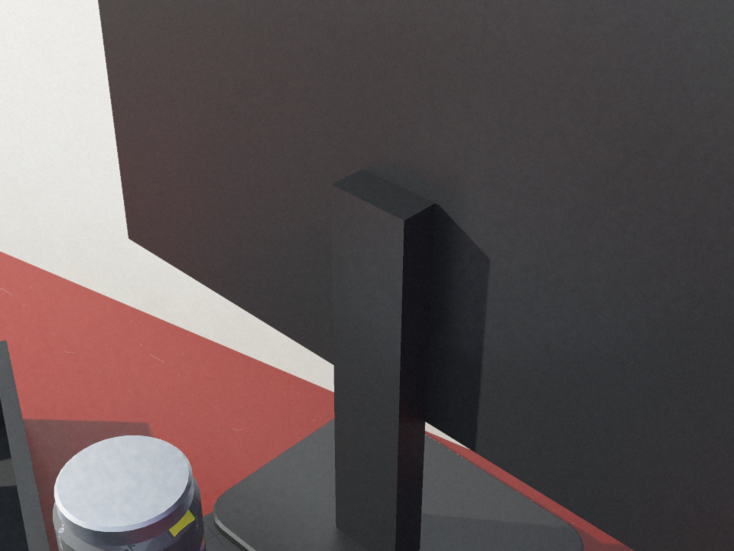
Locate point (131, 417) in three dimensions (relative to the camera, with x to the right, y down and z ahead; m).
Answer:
(-0.184, 0.111, 0.922)

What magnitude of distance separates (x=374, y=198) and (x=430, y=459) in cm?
28.6

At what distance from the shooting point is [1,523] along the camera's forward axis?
32.33 inches

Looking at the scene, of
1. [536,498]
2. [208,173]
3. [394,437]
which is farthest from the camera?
[536,498]

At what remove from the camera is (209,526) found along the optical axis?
824 millimetres

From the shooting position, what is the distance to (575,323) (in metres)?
0.607

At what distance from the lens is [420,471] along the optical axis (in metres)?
0.752

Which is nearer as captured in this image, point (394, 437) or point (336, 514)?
point (394, 437)

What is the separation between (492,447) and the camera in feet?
2.287

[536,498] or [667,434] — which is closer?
[667,434]

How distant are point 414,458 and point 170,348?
32.6 centimetres

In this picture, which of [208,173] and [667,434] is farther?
[208,173]

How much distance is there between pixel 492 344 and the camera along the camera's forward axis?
0.659 meters

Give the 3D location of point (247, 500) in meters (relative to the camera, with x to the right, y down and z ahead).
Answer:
(-0.084, 0.158, 0.832)

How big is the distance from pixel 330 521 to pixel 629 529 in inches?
9.57

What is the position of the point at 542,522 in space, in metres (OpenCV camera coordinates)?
(0.121, 0.170, 0.815)

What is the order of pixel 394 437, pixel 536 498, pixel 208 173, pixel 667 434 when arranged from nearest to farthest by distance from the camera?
pixel 667 434
pixel 394 437
pixel 208 173
pixel 536 498

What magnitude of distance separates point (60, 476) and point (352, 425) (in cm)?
18.1

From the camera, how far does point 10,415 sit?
0.807m

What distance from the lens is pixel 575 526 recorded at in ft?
2.720

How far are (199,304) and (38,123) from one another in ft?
0.869

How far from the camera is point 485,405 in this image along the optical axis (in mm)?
685

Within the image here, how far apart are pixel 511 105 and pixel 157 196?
35.3 centimetres
